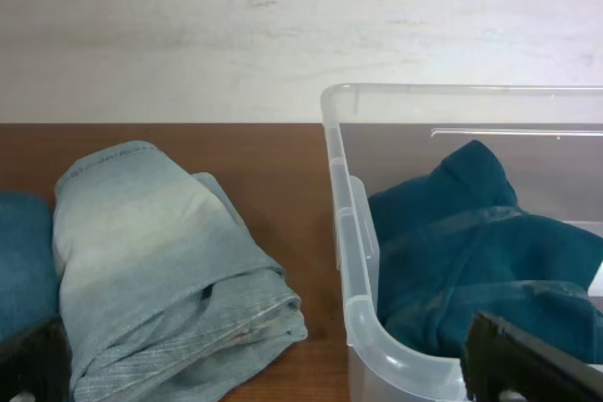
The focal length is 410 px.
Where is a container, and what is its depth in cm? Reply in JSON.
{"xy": [588, 170], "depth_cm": 36.8}
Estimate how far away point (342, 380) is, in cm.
26.7
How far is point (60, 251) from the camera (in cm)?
31.6
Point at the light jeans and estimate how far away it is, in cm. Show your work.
Pixel: (181, 303)
Edges: (60, 291), (273, 261)
Size in the image = √((273 - 60)² + (291 - 261)²) = 215 px
True size ≈ 15.0 cm
Distance from the camera = focal length × true size / size in the image = 410 × 15.0 / 215 = 28.6 cm
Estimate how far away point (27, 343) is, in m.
0.080
